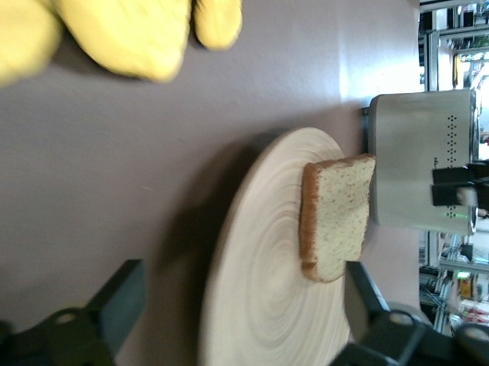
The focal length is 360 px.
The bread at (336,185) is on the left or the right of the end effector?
right
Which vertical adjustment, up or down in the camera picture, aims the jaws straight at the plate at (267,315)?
down
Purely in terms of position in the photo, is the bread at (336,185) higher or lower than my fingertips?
higher
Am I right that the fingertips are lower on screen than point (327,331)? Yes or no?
no
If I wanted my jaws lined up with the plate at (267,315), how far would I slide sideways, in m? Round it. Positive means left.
-0.01
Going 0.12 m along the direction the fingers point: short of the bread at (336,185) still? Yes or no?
yes
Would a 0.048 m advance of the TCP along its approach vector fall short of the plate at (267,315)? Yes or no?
yes
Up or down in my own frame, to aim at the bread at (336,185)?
up
